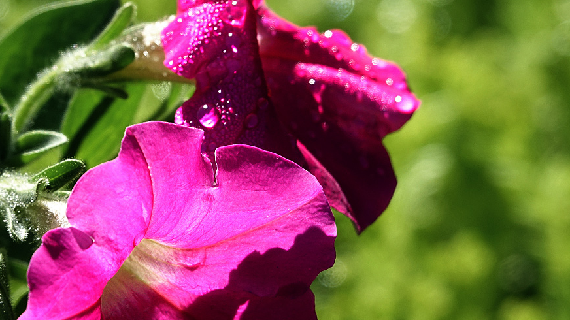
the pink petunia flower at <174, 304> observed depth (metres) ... 0.203
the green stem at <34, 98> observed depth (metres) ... 0.239
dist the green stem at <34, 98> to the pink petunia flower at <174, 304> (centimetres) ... 5.8
